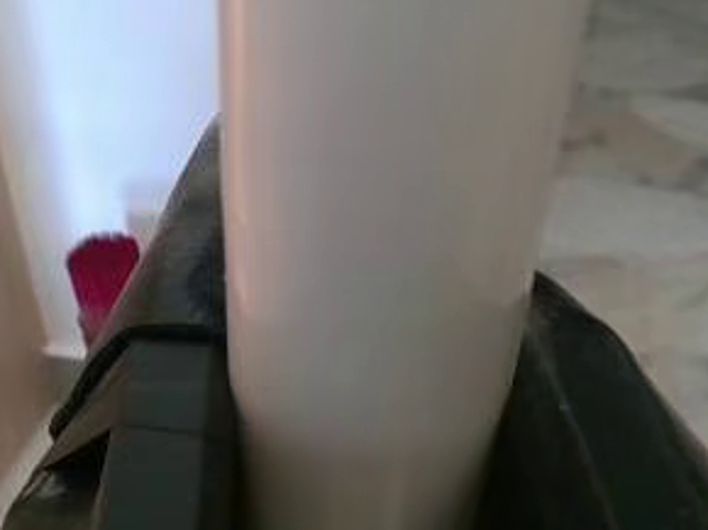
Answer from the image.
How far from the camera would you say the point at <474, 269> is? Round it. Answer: 6 centimetres or so.
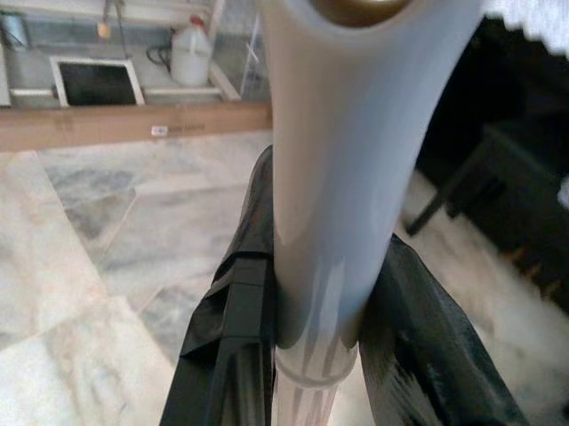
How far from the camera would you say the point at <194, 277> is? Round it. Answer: 86 centimetres or so.
